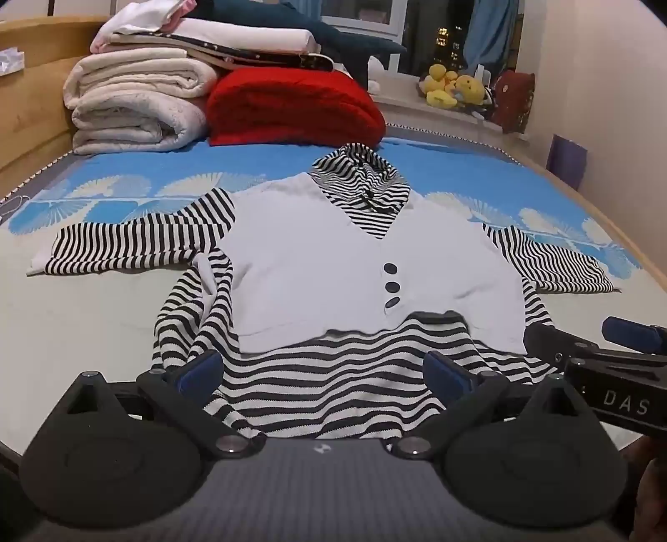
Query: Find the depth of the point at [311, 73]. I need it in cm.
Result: 84.7
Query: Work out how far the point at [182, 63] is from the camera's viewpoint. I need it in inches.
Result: 29.7
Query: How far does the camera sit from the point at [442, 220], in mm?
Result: 600
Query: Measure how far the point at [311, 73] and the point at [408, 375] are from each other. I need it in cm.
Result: 95.0
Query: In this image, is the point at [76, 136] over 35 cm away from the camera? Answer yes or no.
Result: Yes
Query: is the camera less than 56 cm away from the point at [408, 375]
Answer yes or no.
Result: Yes
